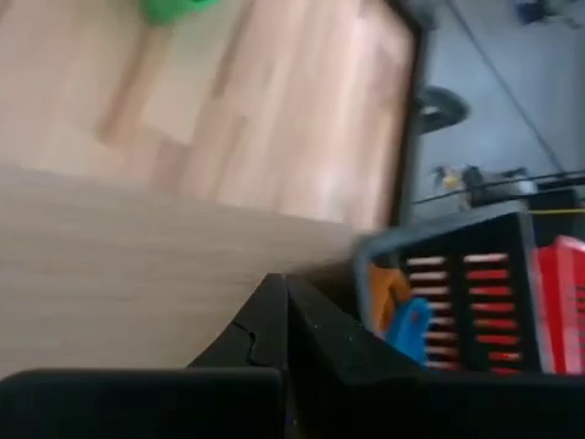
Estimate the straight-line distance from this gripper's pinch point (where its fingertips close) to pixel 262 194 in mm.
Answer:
224

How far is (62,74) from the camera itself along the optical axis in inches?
8.86

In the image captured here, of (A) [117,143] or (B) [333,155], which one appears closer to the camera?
(A) [117,143]

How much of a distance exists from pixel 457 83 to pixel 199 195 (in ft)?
9.110

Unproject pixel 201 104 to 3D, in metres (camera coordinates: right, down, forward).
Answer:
(-0.069, -0.087, 0.294)

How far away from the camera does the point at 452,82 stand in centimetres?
263.0

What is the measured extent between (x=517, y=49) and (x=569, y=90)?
1.231 meters

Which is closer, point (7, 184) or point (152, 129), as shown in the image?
point (7, 184)

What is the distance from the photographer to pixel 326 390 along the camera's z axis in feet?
0.214

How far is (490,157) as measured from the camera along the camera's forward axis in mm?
2917

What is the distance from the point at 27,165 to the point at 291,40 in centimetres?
25.9

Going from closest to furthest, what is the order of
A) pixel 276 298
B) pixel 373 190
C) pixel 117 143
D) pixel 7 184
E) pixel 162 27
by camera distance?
pixel 276 298 → pixel 7 184 → pixel 117 143 → pixel 162 27 → pixel 373 190

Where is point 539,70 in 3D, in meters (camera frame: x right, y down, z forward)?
(2.186, -1.330, 3.732)

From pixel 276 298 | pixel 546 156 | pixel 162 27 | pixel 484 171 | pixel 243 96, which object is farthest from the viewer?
pixel 546 156

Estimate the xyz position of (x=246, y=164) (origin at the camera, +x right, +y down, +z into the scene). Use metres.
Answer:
(-0.038, -0.045, 0.319)

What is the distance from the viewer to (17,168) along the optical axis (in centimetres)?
20.4

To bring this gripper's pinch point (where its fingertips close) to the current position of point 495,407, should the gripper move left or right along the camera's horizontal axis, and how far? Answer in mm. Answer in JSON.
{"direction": "right", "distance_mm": 18}

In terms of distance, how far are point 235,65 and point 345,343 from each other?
0.297 m

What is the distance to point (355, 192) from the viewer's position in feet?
1.368

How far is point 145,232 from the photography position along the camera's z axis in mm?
254

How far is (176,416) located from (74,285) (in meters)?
0.225

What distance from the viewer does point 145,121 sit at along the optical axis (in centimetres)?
26.1

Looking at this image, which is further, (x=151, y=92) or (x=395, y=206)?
(x=395, y=206)

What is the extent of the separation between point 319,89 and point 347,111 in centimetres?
4.5

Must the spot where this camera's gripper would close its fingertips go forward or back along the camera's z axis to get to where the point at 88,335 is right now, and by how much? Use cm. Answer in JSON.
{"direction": "forward", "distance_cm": 11.4}

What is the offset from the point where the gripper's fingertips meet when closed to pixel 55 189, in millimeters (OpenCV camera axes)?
(-138, -37, 108)

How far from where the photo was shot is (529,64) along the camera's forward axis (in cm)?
358.0
